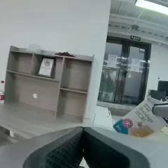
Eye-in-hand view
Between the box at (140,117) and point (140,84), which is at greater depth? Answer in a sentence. From the camera's viewpoint, the farther of the box at (140,117) and point (140,84) is point (140,84).
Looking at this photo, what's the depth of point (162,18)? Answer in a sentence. From the viewpoint of this photo, point (162,18) is 2.13 m away.
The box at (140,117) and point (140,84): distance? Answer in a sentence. Measured in 3D, the distance from the box at (140,117) to point (140,84) is 3.94 m.
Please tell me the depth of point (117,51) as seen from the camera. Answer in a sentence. The depth of point (117,51) is 3.66 m.
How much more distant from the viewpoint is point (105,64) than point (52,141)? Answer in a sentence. Behind point (52,141), at a greater camera distance, sits point (105,64), by 3.66 m.
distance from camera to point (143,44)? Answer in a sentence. Looking through the camera, point (143,44) is about 3.55 m away.
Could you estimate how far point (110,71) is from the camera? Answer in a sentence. From where the picture was taken, point (110,71) is about 3.74 m away.
